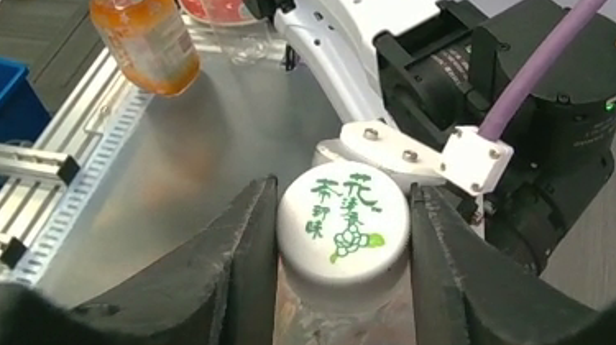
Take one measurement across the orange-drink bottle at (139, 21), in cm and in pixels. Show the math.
Physical size ~ 10.1 cm
Endpoints: (104, 42), (173, 1)
Size in pixels = sqrt((173 - 104)**2 + (42 - 1)**2) = 80 px
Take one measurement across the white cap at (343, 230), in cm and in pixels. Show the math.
Physical size ~ 3.2 cm
Endpoints: (343, 161), (343, 309)
Size in pixels = 309 - 161 = 148 px
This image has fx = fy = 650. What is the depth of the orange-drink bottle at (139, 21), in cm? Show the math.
Distance from the camera = focal length * physical size / size in pixels = 650 * 10.1 / 80 = 82.1 cm
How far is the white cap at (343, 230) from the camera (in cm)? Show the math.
Distance from the camera = focal length * physical size / size in pixels = 650 * 3.2 / 148 = 14.1 cm
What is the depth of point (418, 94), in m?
0.35
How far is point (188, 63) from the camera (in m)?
0.84
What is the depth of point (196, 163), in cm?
78.6
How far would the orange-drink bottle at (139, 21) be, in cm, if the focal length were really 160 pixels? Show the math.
Distance from the camera = focal length * physical size / size in pixels = 160 * 10.1 / 80 = 20.2 cm
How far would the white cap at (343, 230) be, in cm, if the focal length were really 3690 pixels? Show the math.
Distance from the camera = focal length * physical size / size in pixels = 3690 * 3.2 / 148 = 79.8 cm
